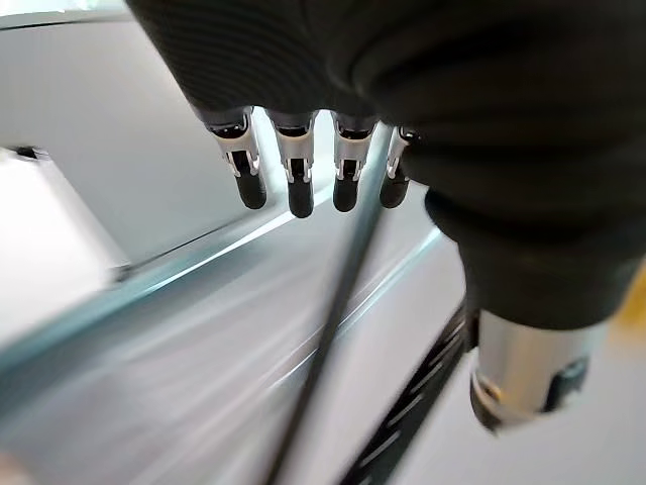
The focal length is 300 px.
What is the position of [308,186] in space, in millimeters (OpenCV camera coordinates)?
(-15, -42, 187)

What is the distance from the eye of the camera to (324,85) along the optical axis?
7.1 centimetres

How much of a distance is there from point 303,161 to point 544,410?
0.14 m

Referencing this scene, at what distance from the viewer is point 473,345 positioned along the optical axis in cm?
7.4

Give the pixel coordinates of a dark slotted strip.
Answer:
(403, 423)

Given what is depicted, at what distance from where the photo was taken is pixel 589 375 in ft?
1.91

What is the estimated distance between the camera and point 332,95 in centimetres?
7.4

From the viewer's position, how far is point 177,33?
62 millimetres

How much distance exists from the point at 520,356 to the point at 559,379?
0.49 inches

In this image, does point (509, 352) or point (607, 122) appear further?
point (509, 352)

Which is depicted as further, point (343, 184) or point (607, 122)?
point (343, 184)

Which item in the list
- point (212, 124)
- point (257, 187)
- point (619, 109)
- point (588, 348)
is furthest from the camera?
point (257, 187)

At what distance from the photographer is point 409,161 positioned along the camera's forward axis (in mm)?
65

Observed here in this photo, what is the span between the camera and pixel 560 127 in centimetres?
3.8

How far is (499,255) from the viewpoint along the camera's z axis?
52 millimetres

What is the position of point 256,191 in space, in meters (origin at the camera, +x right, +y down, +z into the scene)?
(-0.046, -0.038, 0.183)

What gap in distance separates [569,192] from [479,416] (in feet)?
0.23
